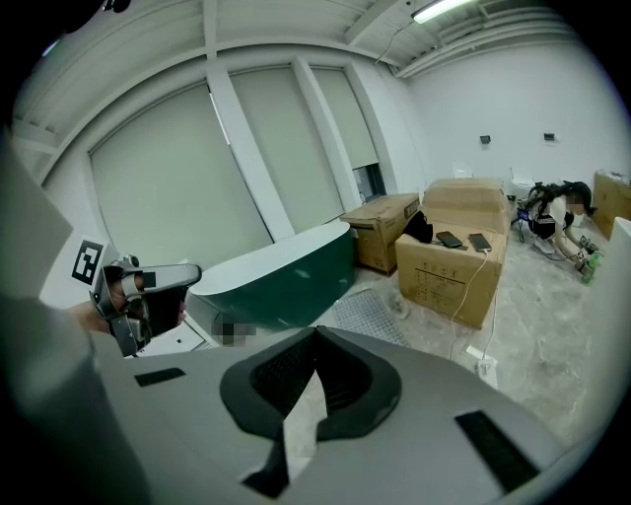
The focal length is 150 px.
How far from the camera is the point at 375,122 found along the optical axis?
1.619 metres

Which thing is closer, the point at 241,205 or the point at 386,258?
the point at 386,258

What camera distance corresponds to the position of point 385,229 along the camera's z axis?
1041 mm

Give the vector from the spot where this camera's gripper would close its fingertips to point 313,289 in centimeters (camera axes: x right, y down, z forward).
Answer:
(-1.9, 19.6, 88.9)

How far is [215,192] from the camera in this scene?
1.227 meters

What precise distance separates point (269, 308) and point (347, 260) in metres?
0.663

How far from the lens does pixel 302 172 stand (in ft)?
4.913

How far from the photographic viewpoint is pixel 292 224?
5.140 feet

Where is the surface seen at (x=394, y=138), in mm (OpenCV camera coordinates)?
(1164, -1709, 1761)

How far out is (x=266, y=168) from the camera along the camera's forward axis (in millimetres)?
1333

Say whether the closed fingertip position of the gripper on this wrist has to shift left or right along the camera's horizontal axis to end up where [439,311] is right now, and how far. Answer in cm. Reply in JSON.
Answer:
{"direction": "right", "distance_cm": 75.7}

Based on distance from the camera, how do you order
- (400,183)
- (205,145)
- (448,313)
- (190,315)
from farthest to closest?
(400,183), (205,145), (190,315), (448,313)

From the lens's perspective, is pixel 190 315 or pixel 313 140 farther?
pixel 313 140

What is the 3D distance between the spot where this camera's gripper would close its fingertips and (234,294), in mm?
750

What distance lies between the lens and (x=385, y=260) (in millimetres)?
1146

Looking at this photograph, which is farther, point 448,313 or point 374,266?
point 374,266

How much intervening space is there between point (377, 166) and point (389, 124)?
68.0cm

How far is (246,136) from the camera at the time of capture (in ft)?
3.611

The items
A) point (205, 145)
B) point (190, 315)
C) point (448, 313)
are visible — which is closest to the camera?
point (448, 313)

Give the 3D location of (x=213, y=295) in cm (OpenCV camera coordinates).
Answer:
(-55.8, 23.0, 69.6)

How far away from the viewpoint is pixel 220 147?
1.143 m

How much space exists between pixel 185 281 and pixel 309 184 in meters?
1.619

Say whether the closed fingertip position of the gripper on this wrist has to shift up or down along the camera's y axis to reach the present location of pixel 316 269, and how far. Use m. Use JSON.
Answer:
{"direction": "down", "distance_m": 0.057}

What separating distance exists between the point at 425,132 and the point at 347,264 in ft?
10.571

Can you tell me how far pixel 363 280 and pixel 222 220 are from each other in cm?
146.2

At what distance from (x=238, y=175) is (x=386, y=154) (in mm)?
1950

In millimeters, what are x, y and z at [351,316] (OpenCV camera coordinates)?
(247, 453, 1007)
